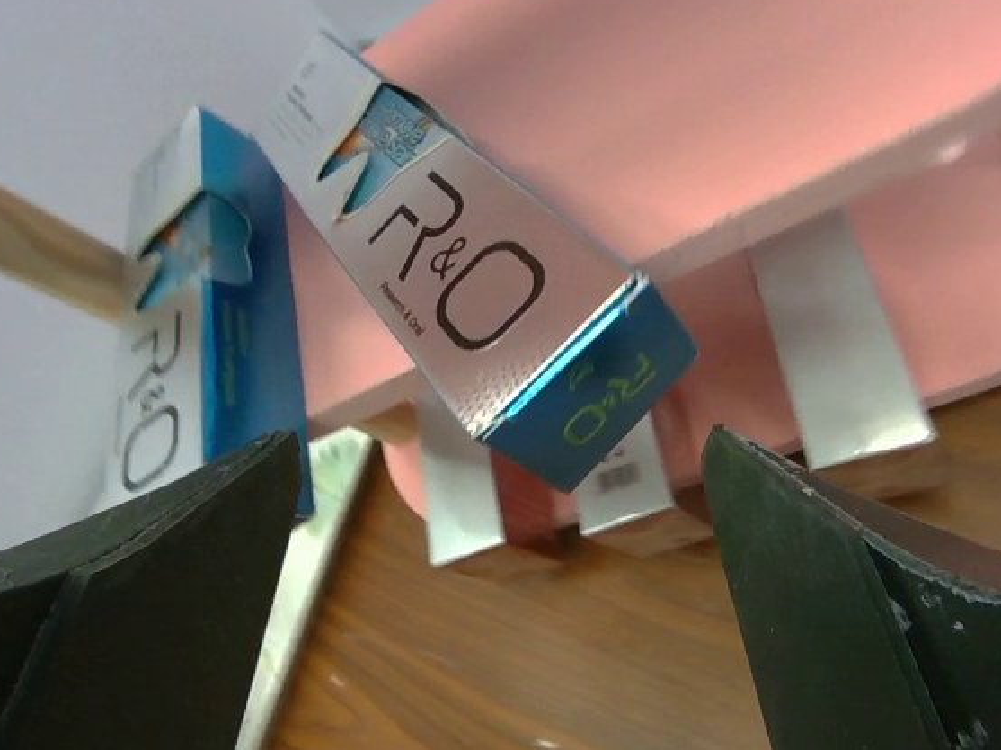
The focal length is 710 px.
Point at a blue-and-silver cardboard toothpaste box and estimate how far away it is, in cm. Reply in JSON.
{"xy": [545, 340], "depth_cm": 14.7}
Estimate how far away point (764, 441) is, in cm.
32.0
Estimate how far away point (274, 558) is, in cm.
13.6
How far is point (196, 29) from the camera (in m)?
0.647
